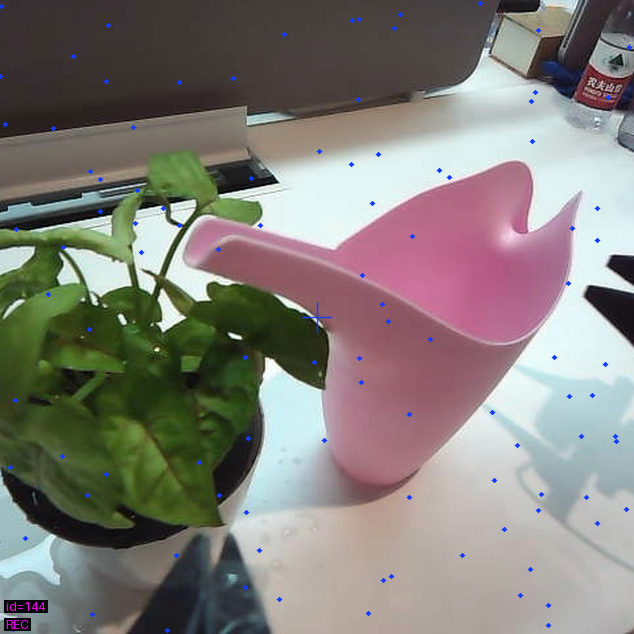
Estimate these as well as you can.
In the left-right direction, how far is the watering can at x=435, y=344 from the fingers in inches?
Right: 3.4 inches.

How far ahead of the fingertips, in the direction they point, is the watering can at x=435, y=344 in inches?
Approximately 7.5 inches.

